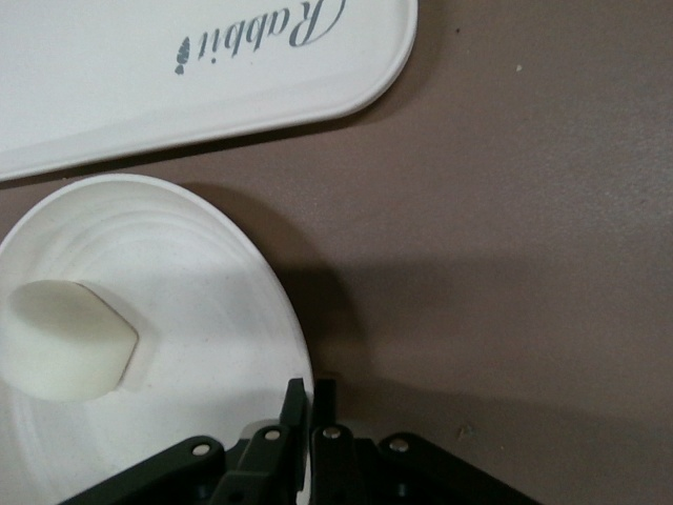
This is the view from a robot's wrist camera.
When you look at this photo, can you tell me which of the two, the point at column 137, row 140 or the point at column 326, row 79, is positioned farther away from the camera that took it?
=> the point at column 137, row 140
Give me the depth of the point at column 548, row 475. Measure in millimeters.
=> 140mm
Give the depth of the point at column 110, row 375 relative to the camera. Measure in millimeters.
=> 189mm
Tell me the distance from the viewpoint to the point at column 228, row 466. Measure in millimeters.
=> 112mm
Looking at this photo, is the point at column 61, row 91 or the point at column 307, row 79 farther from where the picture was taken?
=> the point at column 61, row 91
